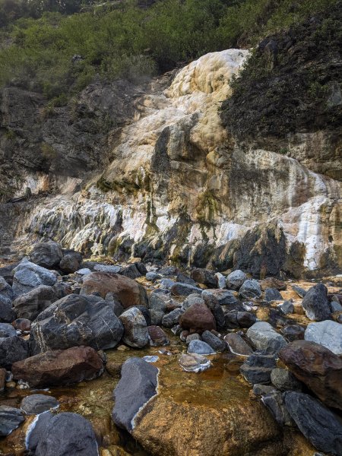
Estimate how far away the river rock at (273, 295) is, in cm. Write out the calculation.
Endpoints: (264, 297), (282, 297)
Physical size ≈ 37.7 cm
Size in pixels = 282 − 264 = 18 px
Focal length ≈ 330 px
Distance = focal length × physical size ÷ size in pixels = 330 × 37.7 ÷ 18 = 691.2 cm
